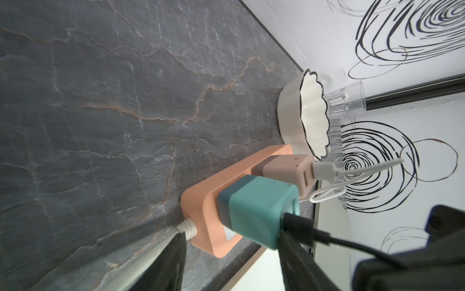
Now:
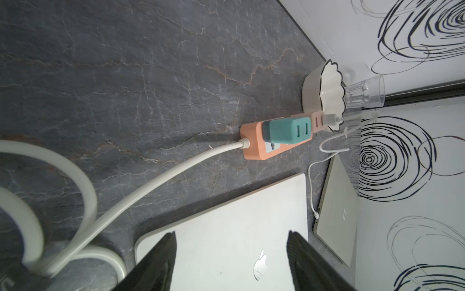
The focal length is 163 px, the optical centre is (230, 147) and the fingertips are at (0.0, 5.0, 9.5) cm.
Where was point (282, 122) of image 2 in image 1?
[252, 211]
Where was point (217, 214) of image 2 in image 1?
out of view
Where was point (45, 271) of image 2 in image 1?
out of view
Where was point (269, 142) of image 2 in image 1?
[231, 229]
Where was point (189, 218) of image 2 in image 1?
out of view
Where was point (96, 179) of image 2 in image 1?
out of view
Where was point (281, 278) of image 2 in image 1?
out of view
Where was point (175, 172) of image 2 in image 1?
out of view
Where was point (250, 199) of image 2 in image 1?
out of view
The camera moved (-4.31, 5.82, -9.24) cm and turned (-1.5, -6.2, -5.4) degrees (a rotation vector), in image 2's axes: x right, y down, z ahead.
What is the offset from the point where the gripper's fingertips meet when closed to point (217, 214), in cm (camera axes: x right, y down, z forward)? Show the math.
Match in image 1: out of view, so can't triangulate
Estimated depth ≈ 19.1 cm
Right of the camera ≈ -1.6 cm
Down from the camera ≈ 7.4 cm
Offset = (right, down, depth) − fingertips = (-1.6, 7.4, 19.1) − (0.0, 5.0, 9.5) = (-1.6, 2.4, 9.6) cm
Between the fingers? no
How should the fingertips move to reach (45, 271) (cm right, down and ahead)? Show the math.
Match in image 1: out of view, so can't triangulate
Estimated depth ≈ 9.2 cm
Right of the camera ≈ -10.5 cm
Down from the camera ≈ 6.6 cm
Offset = (right, down, depth) − fingertips = (-10.5, 6.6, 9.2) − (0.0, 5.0, 9.5) = (-10.5, 1.6, -0.3) cm
Between the fingers? no
